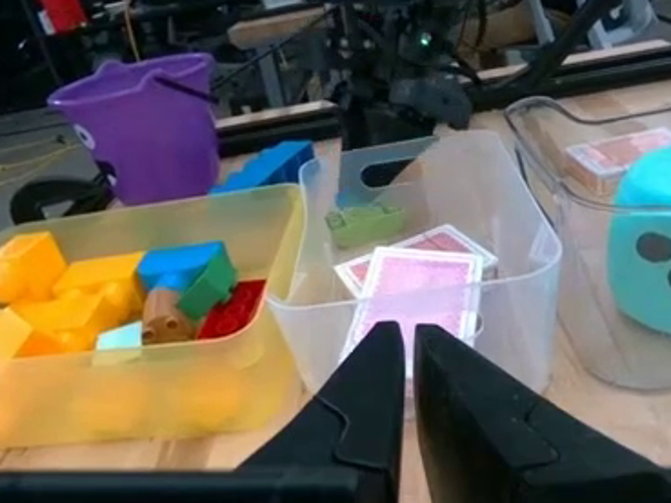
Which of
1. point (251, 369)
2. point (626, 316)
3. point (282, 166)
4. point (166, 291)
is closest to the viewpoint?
point (626, 316)

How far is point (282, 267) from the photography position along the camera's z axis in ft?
1.097

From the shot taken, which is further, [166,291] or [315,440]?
[166,291]

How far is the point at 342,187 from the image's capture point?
0.458 m

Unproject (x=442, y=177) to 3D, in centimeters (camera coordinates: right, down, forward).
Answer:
(8.3, -5.8, 45.2)

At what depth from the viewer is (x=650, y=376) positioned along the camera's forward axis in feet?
0.915

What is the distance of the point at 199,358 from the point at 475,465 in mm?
242

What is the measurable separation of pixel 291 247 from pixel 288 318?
9.6 centimetres

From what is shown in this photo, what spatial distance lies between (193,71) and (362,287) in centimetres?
34.2

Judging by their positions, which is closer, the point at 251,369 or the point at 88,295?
the point at 251,369

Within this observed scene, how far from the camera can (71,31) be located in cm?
423.3

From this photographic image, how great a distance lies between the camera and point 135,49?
14.126 feet

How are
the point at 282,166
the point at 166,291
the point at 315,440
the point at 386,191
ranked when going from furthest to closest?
the point at 282,166 > the point at 386,191 > the point at 166,291 > the point at 315,440

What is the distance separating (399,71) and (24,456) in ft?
1.127

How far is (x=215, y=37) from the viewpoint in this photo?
438.6 cm

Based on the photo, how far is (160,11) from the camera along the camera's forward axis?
13.889ft

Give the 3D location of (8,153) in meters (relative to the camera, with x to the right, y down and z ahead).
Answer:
(-2.312, -0.695, 4.218)

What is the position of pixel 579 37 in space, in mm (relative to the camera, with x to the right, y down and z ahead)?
(280, -246, 662)

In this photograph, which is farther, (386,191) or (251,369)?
(386,191)

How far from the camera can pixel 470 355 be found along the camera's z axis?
8.9 cm

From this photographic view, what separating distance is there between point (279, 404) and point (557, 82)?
551mm

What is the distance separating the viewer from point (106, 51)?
437.3 cm

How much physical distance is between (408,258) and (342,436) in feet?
0.962
